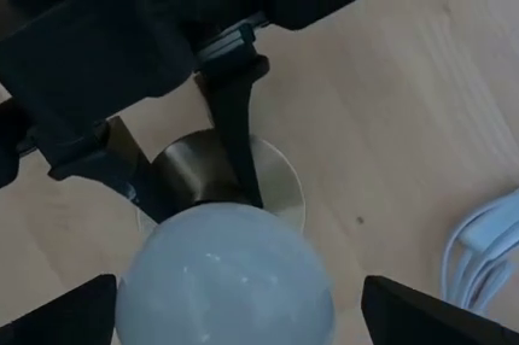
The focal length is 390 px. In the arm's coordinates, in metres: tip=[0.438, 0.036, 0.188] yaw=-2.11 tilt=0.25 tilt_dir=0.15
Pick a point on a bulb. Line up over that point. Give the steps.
Bulb: at (225, 311)
Where the gripper would land: (241, 286)
Gap right in the picture ≈ -0.003 m
Gap up in the picture ≈ -0.003 m
Picture right, in the arm's axes = (cos(yaw), sin(yaw)) = (cos(-2.11), sin(-2.11)) = (-0.513, -0.858)
Picture up, in the arm's axes = (-sin(yaw), cos(yaw)) = (0.858, -0.513)
Move = gap right × picture right + gap up × picture up = -0.003 × (-0.513, -0.858) + (-0.003) × (0.858, -0.513) = (-0.001, 0.004) m
Target = tip + move = (0.438, 0.036) + (-0.001, 0.004) = (0.437, 0.040) m
Length of the move = √((-0.001)² + 0.004²) = 0.004 m
Lined up before the move (within 0.02 m)? 0.004 < 0.02, so yes
